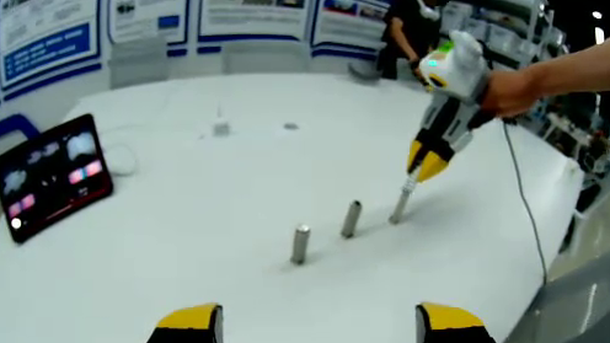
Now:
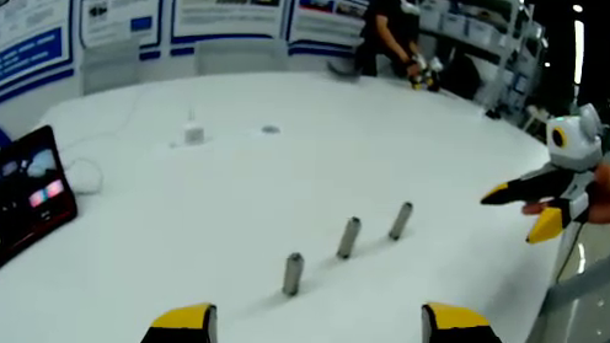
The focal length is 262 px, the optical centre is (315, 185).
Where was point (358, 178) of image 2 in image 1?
[367, 172]
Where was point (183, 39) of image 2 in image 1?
[210, 38]
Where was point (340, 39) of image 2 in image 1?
[363, 42]
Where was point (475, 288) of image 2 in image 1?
[466, 274]
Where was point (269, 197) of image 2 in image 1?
[286, 184]
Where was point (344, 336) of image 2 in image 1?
[340, 301]
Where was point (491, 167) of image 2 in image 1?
[499, 170]
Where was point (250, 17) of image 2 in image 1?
[275, 19]
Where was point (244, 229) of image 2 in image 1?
[262, 208]
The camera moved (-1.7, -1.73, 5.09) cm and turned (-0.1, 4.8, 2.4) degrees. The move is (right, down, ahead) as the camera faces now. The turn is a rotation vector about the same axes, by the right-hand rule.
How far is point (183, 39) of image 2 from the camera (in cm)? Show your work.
Same point in image 1: (210, 38)
Lens distortion: too large to triangulate
Depth by eye ~ 160.1 cm
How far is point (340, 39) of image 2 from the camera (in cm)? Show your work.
Same point in image 1: (363, 42)
Lens distortion: too large to triangulate
Depth by eye ~ 234.7 cm
